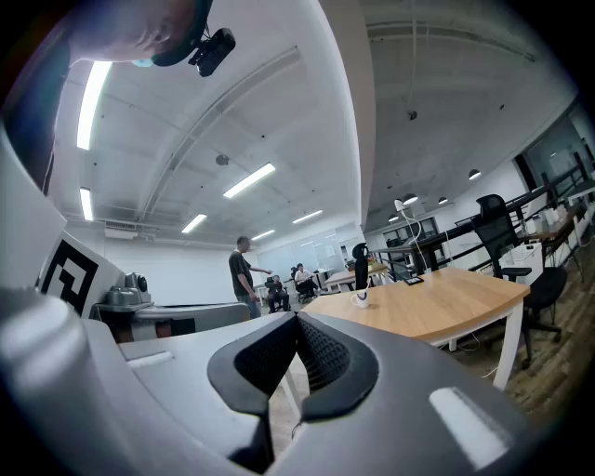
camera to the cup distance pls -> I'd estimate 0.72 m.
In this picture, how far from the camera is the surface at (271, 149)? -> I'd estimate 2.59 m.
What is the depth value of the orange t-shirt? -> The camera can't see the orange t-shirt from here.
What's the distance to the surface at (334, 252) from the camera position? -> 5.46 m, roughly.
